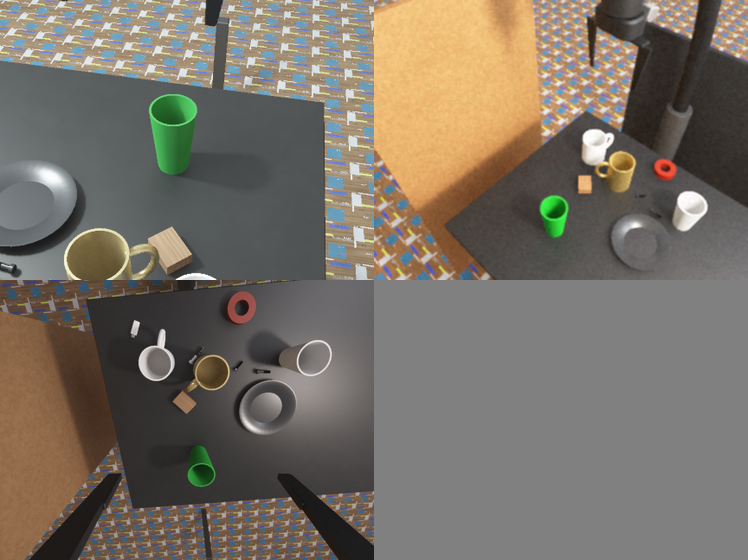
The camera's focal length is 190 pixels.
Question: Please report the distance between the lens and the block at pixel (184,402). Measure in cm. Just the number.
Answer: 48.6

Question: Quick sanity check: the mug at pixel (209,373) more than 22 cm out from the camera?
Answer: Yep.

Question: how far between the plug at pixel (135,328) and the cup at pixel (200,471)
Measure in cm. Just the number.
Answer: 39.5

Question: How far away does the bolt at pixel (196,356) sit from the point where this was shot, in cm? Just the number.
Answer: 45.7

